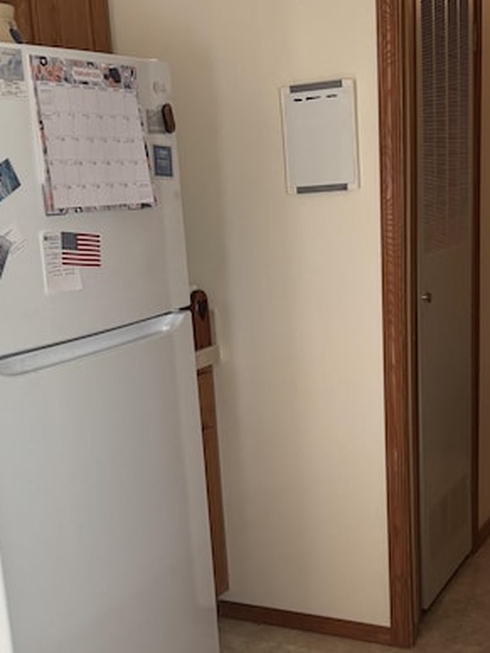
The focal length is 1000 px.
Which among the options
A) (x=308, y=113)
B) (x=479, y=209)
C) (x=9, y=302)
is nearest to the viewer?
(x=9, y=302)

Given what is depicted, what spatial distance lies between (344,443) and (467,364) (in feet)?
2.45

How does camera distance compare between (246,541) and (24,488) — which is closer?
(24,488)

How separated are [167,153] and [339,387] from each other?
915 mm

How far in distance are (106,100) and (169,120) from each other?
0.24 m

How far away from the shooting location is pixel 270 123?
2.94 m

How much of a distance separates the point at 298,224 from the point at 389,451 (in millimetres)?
709

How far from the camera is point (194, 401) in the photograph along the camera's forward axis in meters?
2.50

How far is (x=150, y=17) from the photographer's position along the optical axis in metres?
3.06

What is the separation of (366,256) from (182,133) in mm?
679

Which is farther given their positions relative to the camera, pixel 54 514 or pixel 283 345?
pixel 283 345

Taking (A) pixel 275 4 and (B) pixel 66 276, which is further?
(A) pixel 275 4

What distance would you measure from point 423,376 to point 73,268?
4.38 ft

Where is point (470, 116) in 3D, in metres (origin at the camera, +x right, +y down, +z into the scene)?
(0.77, -0.70, 3.46)

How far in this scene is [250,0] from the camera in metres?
2.91

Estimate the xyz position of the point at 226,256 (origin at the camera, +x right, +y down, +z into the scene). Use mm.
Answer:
(-53, -205, 3066)

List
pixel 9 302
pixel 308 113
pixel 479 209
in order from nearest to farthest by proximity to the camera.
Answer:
1. pixel 9 302
2. pixel 308 113
3. pixel 479 209

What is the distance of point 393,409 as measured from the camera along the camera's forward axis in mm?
2869

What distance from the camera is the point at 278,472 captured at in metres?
3.10

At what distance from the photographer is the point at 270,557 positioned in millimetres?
3162

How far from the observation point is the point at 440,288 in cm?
320

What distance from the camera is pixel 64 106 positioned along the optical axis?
6.87 ft

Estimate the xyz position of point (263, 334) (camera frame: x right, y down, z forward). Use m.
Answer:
(0.06, 0.03, 3.05)
